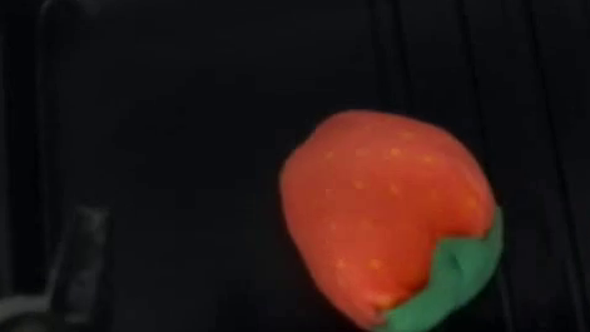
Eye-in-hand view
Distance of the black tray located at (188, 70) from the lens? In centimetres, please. 26.4 centimetres.
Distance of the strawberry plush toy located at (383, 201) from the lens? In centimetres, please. 20.2 centimetres.
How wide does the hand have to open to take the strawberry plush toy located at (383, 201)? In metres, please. 0.046 metres.
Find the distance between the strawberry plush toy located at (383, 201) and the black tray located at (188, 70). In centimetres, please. 8.1 centimetres.
